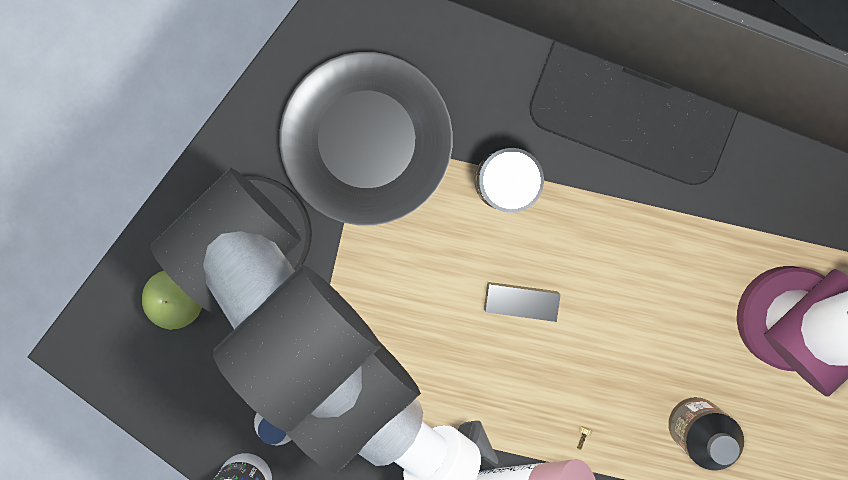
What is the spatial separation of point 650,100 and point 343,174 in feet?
1.150

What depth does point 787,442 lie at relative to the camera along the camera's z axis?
1311mm

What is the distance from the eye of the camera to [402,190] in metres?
1.287

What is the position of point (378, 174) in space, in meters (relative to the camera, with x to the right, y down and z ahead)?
(-0.051, -0.073, 1.292)

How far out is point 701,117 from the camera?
128.4 cm

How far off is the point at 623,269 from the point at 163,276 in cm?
50.9

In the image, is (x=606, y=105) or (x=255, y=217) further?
(x=606, y=105)

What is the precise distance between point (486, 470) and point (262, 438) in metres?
0.233

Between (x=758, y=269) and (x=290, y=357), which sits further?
(x=758, y=269)

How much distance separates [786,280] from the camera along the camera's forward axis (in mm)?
1267

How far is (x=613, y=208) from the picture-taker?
4.258ft

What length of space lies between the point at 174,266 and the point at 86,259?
979mm

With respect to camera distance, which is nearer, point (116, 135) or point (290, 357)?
point (290, 357)

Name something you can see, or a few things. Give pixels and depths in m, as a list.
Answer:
- can (509, 180): 1.175 m
- bottle (706, 433): 1.203 m

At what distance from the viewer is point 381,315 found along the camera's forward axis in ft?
4.279

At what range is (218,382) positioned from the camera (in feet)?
4.295

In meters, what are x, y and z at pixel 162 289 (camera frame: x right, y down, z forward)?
(-0.281, 0.053, 1.245)

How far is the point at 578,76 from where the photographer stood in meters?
1.282
